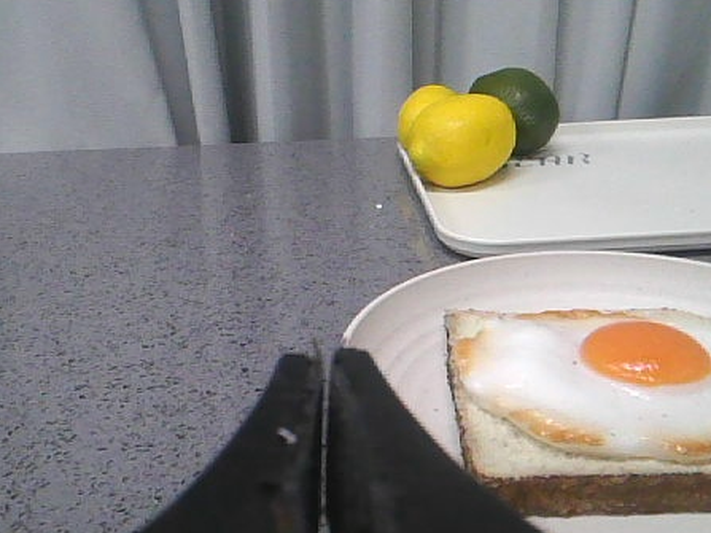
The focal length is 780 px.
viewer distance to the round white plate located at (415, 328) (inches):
13.0
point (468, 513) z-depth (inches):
3.0
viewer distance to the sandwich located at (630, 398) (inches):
10.0
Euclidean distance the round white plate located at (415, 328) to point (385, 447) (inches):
9.6
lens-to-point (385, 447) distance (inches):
3.5
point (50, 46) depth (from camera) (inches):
26.1
